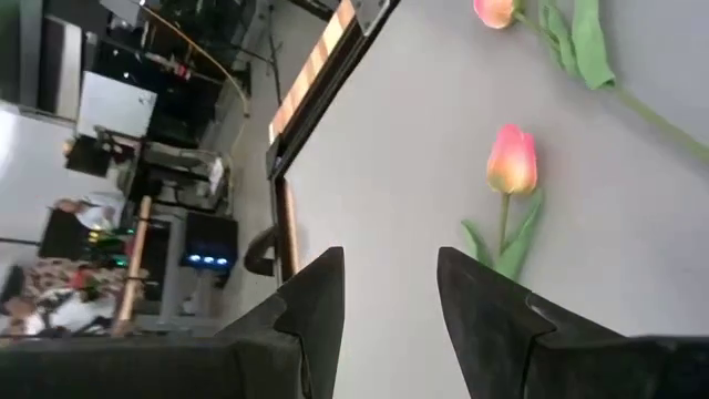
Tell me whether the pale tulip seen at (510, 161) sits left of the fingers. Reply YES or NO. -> NO
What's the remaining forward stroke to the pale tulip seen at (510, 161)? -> roughly 126 millimetres
